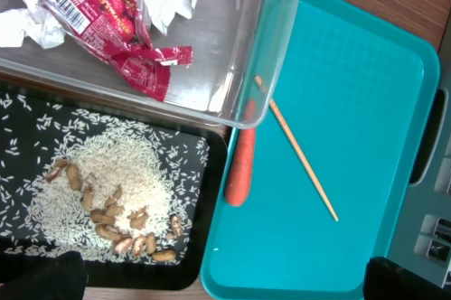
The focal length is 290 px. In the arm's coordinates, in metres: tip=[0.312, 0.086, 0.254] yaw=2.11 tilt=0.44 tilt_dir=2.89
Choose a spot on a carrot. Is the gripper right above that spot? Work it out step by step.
Carrot: at (238, 188)
Spot straight below the gripper: (153, 160)
Error right in the image: about 0.096 m
Error up in the image: about -0.034 m
Image right, in the arm's axes = (cos(yaw), sin(yaw)) = (cos(2.11), sin(2.11)) = (-0.513, 0.858)
Image up, in the arm's axes = (-sin(yaw), cos(yaw)) = (-0.858, -0.513)
Move = error right * image right + error up * image up = 0.096 * (-0.513, 0.858) + (-0.034) * (-0.858, -0.513) = (-0.020, 0.100) m
New position = tip + move = (0.312, 0.086) + (-0.020, 0.100) = (0.292, 0.186) m
Distance to move = sqrt((-0.020)^2 + 0.100^2) = 0.102 m
Lined up (within 0.02 m)? 0.102 >= 0.02, so no
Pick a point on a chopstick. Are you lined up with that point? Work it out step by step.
Chopstick: at (258, 78)
Spot straight below the gripper: (153, 160)
Error right in the image: about 0.103 m
Error up in the image: about 0.091 m
Image right, in the arm's axes = (cos(yaw), sin(yaw)) = (cos(2.11), sin(2.11)) = (-0.513, 0.858)
Image up, in the arm's axes = (-sin(yaw), cos(yaw)) = (-0.858, -0.513)
Move = error right * image right + error up * image up = 0.103 * (-0.513, 0.858) + 0.091 * (-0.858, -0.513) = (-0.131, 0.042) m
New position = tip + move = (0.312, 0.086) + (-0.131, 0.042) = (0.181, 0.128) m
Distance to move = sqrt((-0.131)^2 + 0.042^2) = 0.138 m
Lined up (within 0.02 m)? 0.138 >= 0.02, so no
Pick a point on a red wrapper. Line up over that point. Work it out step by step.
Red wrapper: at (105, 23)
Spot straight below the gripper: (153, 160)
Error right in the image: about -0.044 m
Error up in the image: about 0.133 m
Image right, in the arm's axes = (cos(yaw), sin(yaw)) = (cos(2.11), sin(2.11)) = (-0.513, 0.858)
Image up, in the arm's axes = (-sin(yaw), cos(yaw)) = (-0.858, -0.513)
Move = error right * image right + error up * image up = -0.044 * (-0.513, 0.858) + 0.133 * (-0.858, -0.513) = (-0.092, -0.106) m
New position = tip + move = (0.312, 0.086) + (-0.092, -0.106) = (0.220, -0.020) m
Distance to move = sqrt((-0.092)^2 + (-0.106)^2) = 0.140 m
Already lined up (within 0.02 m)? 0.140 >= 0.02, so no
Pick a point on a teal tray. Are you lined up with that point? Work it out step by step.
Teal tray: at (288, 257)
Spot straight below the gripper: (153, 160)
Error right in the image: about 0.185 m
Error up in the image: about -0.146 m
Image right, in the arm's axes = (cos(yaw), sin(yaw)) = (cos(2.11), sin(2.11)) = (-0.513, 0.858)
Image up, in the arm's axes = (-sin(yaw), cos(yaw)) = (-0.858, -0.513)
Move = error right * image right + error up * image up = 0.185 * (-0.513, 0.858) + (-0.146) * (-0.858, -0.513) = (0.030, 0.234) m
New position = tip + move = (0.312, 0.086) + (0.030, 0.234) = (0.342, 0.320) m
Distance to move = sqrt(0.030^2 + 0.234^2) = 0.236 m
Lined up (within 0.02 m)? 0.236 >= 0.02, so no
